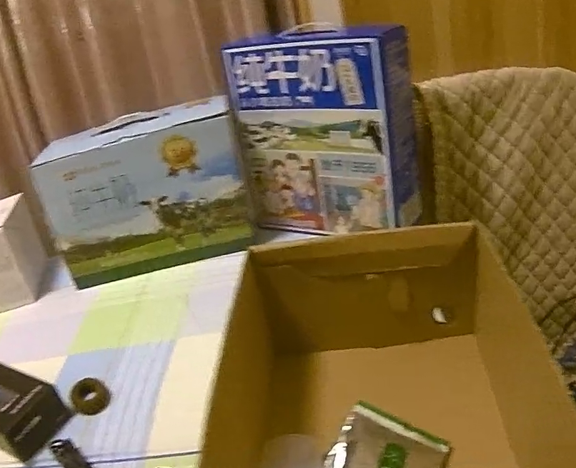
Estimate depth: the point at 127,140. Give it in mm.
661
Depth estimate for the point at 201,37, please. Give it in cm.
147.6
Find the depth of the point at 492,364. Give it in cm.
44.4
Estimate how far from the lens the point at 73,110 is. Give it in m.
1.566
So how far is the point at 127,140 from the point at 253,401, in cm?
40.1
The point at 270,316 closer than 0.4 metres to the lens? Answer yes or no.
no
